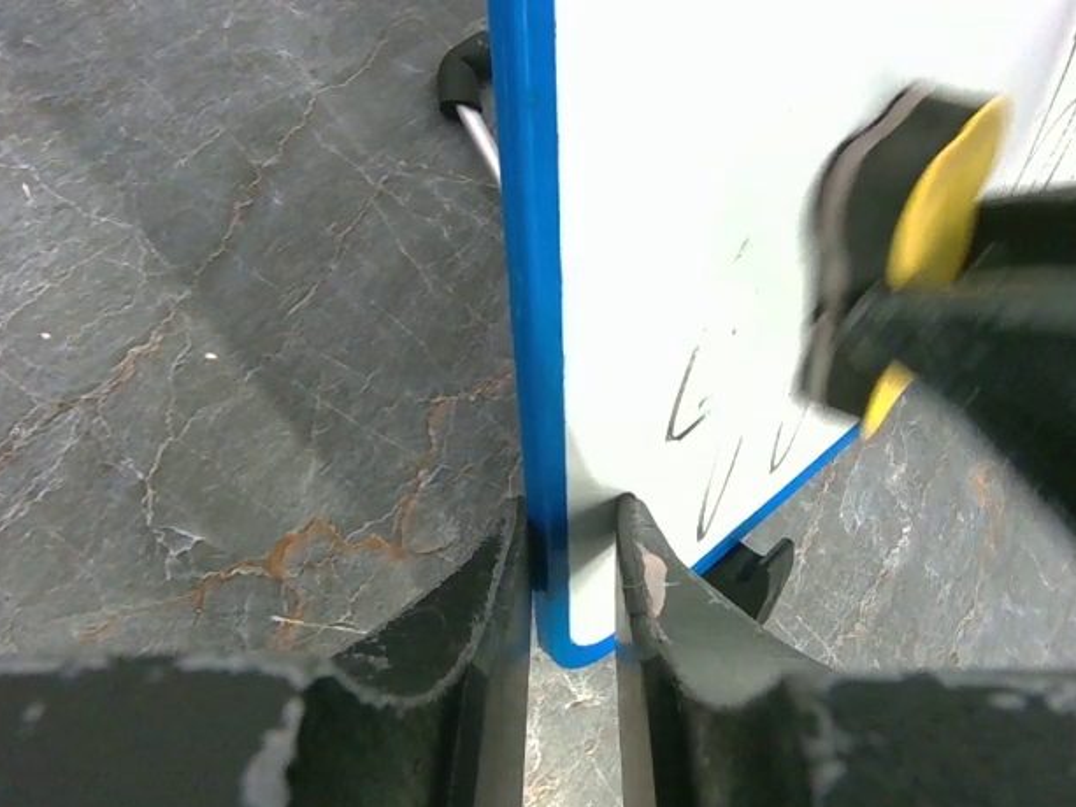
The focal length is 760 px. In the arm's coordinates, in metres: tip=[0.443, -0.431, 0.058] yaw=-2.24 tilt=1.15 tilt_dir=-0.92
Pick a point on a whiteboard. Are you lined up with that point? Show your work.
Whiteboard: pixel (681, 106)
Where the gripper would land, going straight down: (485, 530)
Gap right in the image ≈ -0.016 m (as if seen from straight overhead; perspective puts the point's pixel right of the landing spot)
Gap up in the image ≈ 0.050 m
Image right, in the arm's axes = (cos(yaw), sin(yaw)) = (cos(-2.24), sin(-2.24)) = (-0.620, -0.784)
Image up, in the arm's axes = (-sin(yaw), cos(yaw)) = (0.784, -0.620)
Move = gap right × image right + gap up × image up = -0.016 × (-0.620, -0.784) + 0.050 × (0.784, -0.620) = (0.049, -0.018) m
New position = tip + move = (0.443, -0.431) + (0.049, -0.018) = (0.492, -0.449) m
Distance to move = √(0.049² + (-0.018)²) = 0.052 m
Lined up (within 0.02 m)? 0.052 ≥ 0.02, so no
